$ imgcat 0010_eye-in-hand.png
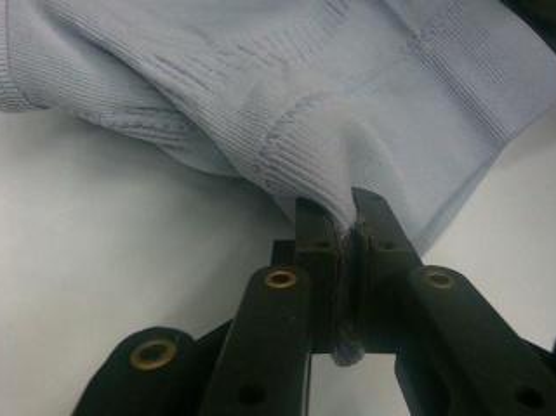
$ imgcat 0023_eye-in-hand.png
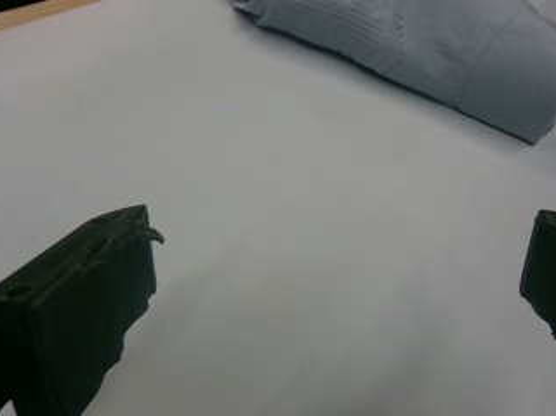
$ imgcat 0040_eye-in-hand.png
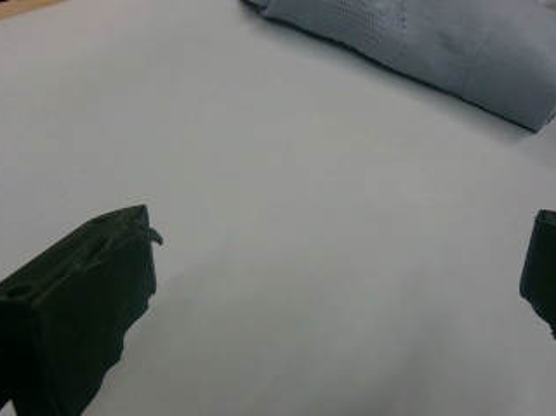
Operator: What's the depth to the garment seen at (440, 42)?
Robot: 24.5 cm
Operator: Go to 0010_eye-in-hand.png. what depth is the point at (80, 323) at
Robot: 12.7 cm
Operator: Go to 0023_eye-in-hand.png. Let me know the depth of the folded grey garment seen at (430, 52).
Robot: 24.5 cm
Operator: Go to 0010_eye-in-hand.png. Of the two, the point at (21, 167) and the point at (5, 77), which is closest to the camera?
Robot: the point at (5, 77)
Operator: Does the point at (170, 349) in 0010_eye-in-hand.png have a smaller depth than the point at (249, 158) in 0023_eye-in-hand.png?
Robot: yep
